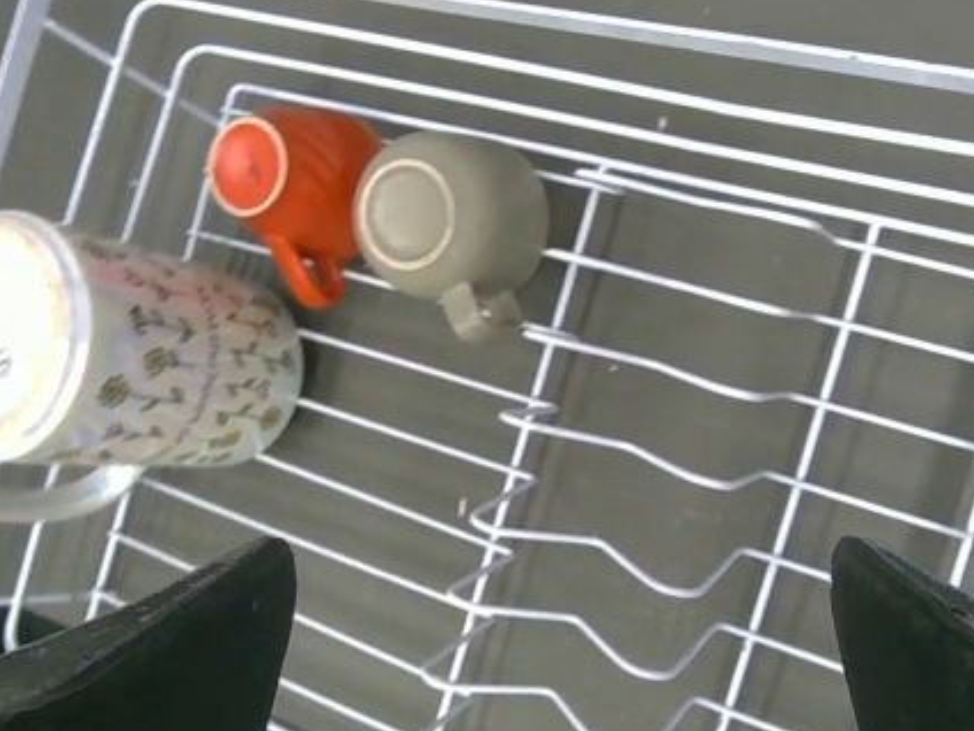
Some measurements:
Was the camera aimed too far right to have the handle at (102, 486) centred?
yes

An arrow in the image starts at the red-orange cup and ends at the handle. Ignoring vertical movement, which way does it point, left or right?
left

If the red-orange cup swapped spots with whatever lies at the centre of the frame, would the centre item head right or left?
left

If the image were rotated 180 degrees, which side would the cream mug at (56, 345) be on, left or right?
right

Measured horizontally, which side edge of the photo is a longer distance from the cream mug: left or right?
right

